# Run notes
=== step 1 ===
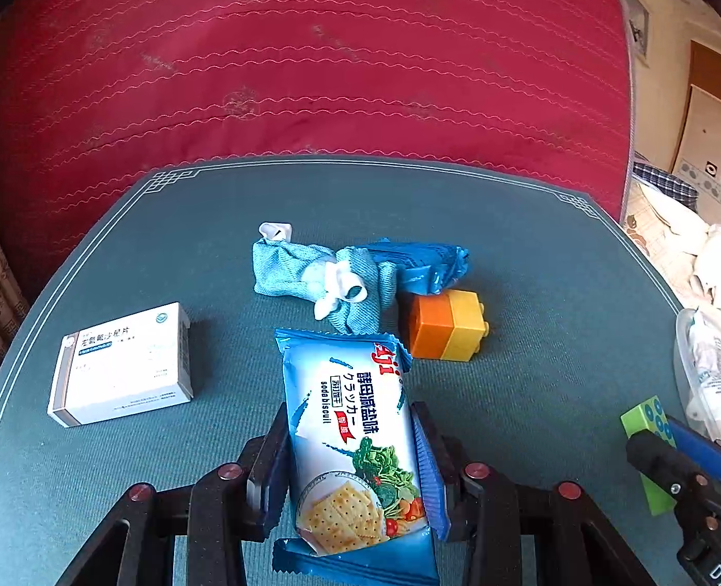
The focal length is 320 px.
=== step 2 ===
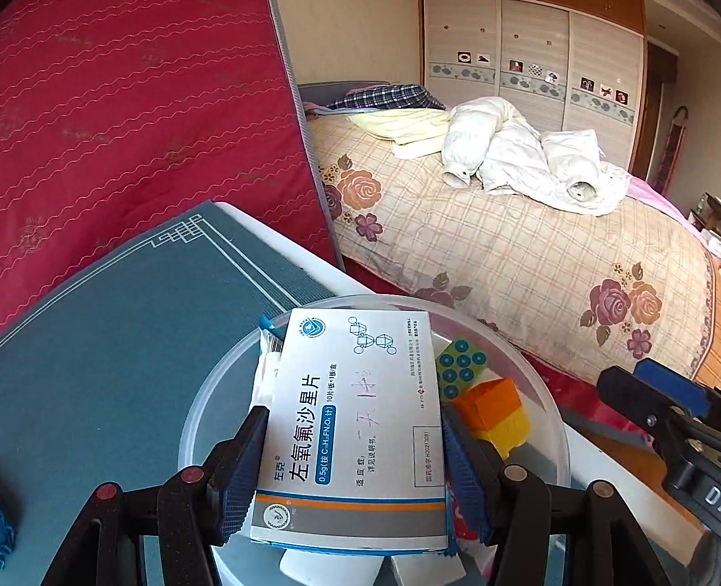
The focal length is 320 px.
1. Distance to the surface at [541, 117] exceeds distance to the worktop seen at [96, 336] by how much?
220.8 cm
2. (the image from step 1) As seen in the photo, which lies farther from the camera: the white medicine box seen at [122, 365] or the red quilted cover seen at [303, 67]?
the red quilted cover
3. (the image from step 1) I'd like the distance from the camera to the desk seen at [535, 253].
29.6 cm
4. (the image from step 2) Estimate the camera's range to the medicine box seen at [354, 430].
10.2 cm
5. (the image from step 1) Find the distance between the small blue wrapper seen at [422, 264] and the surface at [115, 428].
20.2 cm
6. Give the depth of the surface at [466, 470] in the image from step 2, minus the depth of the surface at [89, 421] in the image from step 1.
-5.2 cm
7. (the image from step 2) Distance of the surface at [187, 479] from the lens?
6.3 cm
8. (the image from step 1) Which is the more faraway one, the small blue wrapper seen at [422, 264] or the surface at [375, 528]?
the small blue wrapper seen at [422, 264]
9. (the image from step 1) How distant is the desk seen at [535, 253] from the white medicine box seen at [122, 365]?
36.2 cm
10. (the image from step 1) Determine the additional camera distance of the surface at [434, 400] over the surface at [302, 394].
6.2 cm
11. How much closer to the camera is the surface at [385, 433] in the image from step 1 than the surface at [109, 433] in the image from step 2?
7.4 cm
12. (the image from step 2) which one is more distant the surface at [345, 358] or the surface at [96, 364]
the surface at [96, 364]
